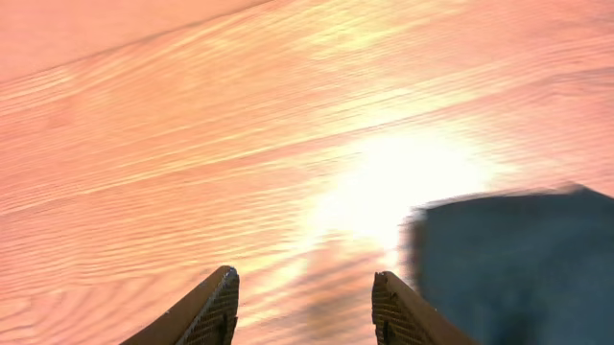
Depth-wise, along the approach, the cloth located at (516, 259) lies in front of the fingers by 96 mm.
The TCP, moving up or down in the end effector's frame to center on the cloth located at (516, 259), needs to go 76 mm down.
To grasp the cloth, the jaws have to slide right.
